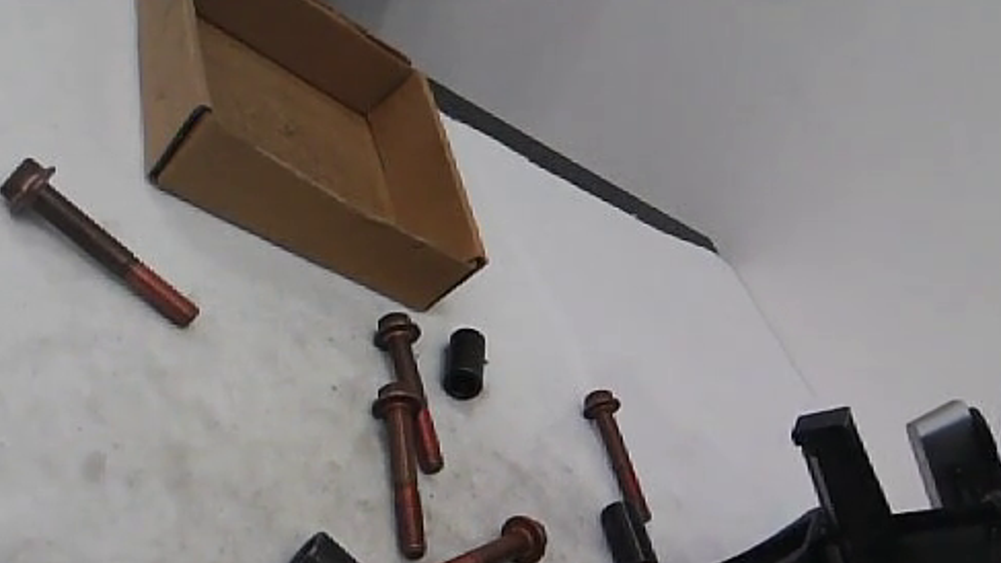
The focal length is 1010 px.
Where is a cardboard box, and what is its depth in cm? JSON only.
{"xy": [301, 130], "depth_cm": 50.3}
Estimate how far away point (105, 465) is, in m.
0.295
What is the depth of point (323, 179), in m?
0.488
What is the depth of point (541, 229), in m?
0.658
